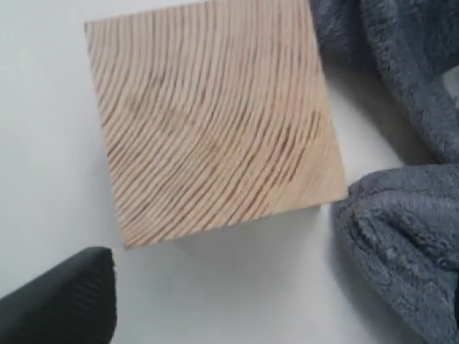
The along-axis distance from the fingertips to the cube works out to 0.066 meters.
To point right at the cube, I need to shift 0.025 meters to the left and 0.031 meters up.
